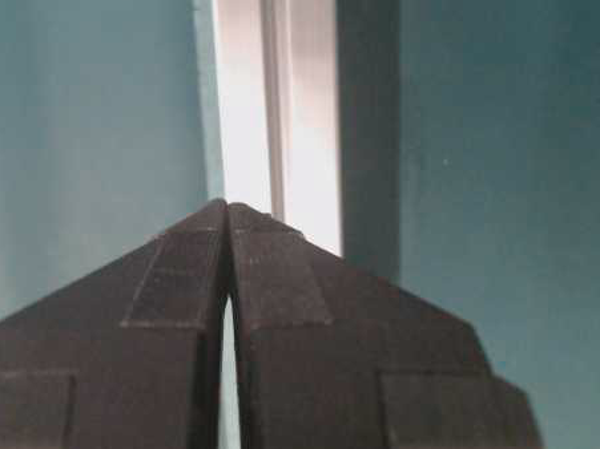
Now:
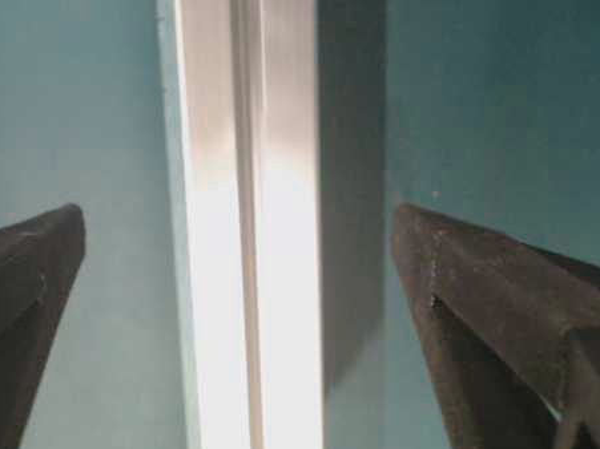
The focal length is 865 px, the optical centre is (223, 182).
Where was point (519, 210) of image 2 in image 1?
[522, 180]
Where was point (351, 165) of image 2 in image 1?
[369, 140]
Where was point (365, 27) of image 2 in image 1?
[380, 14]
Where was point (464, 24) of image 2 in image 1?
[471, 11]
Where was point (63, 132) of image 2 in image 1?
[107, 111]
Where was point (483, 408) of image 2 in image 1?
on the gripper
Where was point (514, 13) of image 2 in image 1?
[516, 1]
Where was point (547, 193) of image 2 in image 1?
[548, 164]
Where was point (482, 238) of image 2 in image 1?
on the gripper
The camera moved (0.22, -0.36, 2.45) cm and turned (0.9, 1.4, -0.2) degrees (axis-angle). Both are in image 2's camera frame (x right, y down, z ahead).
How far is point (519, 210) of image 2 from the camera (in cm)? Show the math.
In image 1: (522, 180)
Lens distortion: small
With the camera's turn undone = (522, 180) rotated by (-0.9, -1.4, 0.2) degrees = (499, 195)
Parallax in x = 499 − 519 = -20 px
Pixels from centre = 499 − 223 = 276 px
Depth = (focal length × move right − pixels from centre × move ahead) / parallax = (865 × 0.22 − 276 × 2.45) / (-20) = (190.3 − 676.2) / (-20) = -485.9 / (-20) = 24.3 cm
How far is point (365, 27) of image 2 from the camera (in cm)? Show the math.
In image 1: (380, 14)
Lens distortion: small
With the camera's turn undone = (380, 14) rotated by (-0.9, -1.4, 0.2) degrees = (358, 29)
Parallax in x = 358 − 365 = -7 px, too small to triangulate
Depth ≈ 22.3 cm
